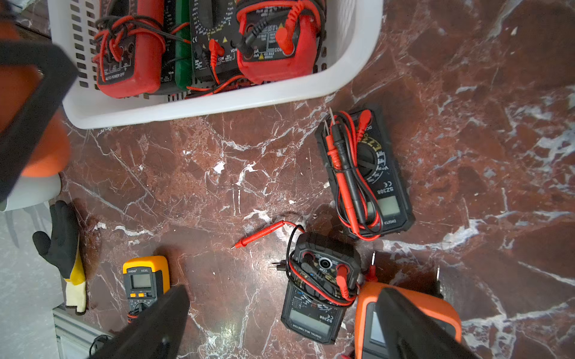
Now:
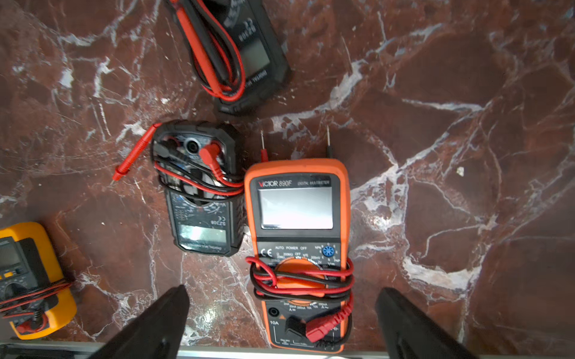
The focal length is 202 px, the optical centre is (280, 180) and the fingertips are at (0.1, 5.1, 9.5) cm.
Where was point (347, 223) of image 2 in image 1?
out of view
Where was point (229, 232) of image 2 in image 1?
[333, 328]
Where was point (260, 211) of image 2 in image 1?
[370, 328]
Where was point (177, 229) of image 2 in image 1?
[289, 312]
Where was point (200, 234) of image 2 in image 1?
[306, 321]
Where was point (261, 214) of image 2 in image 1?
[371, 330]
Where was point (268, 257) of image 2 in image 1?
out of view
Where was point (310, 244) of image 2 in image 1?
out of view
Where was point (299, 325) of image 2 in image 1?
out of view
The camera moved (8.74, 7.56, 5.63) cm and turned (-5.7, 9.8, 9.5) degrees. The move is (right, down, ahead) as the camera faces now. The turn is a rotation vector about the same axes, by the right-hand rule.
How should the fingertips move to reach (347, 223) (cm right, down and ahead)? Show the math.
Same point in image 1: out of view, so can't triangulate
Depth by eye ≈ 15.3 cm
Right of the camera ≈ 5.0 cm
Down from the camera ≈ 3.0 cm
Offset = (right, down, depth) - fingertips = (5.0, 3.0, 15.3) - (0.1, 5.1, 9.5) = (4.9, -2.1, 5.8) cm
Between the fingers? no
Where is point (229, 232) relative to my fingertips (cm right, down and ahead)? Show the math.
Same point in image 1: (333, 328)
Lens distortion: small
Corrected for the turn = (333, 328) rotated by (5.7, -9.8, -9.5) degrees = (315, 288)
Disparity in x = 315 - 229 = 86 px
Pixels from centre = 315 - 280 = 35 px
Depth = (focal length × move right - pixels from centre × move ahead) / disparity = (202 × 8.74 - 35 × 5.63) / 86 = (1765.48 - 197.05) / 86 = 1568.43 / 86 = 18.2 cm
Right of the camera ≈ -4.6 cm
Down from the camera ≈ 4.4 cm
Offset = (right, down, depth) - fingertips = (-4.6, 4.4, 18.2) - (0.1, 5.1, 9.5) = (-4.7, -0.7, 8.7) cm
Between the fingers? no
